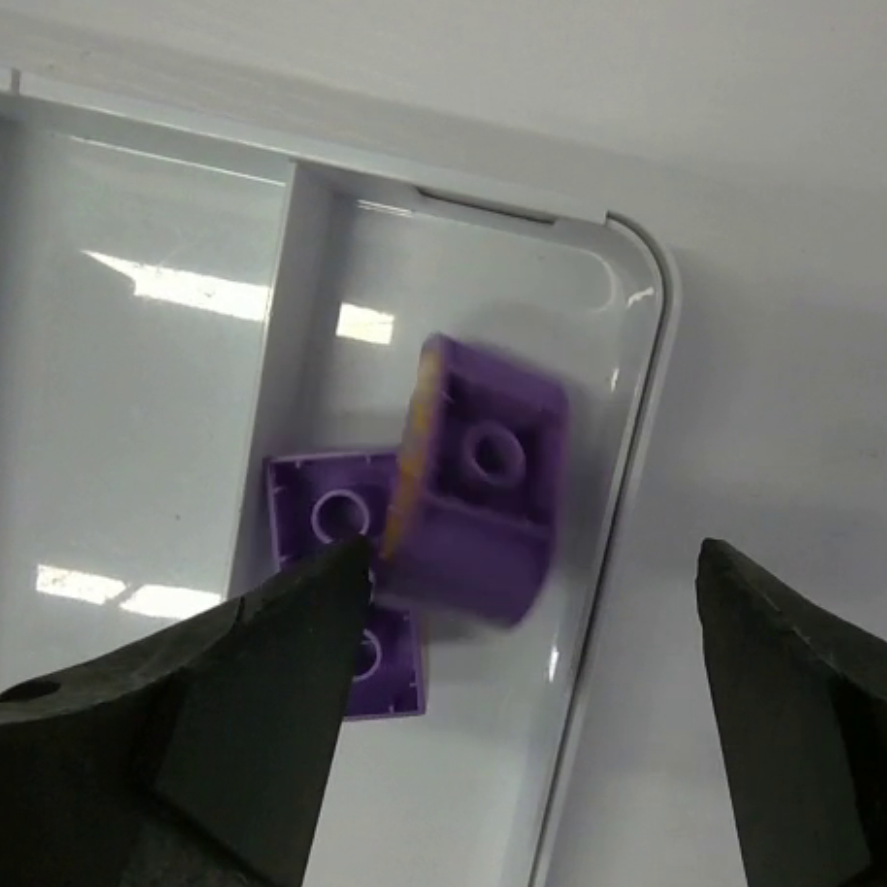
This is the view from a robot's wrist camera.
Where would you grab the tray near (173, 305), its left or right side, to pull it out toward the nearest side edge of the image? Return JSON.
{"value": "left"}

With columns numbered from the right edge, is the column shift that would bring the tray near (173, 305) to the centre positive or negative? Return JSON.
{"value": "negative"}

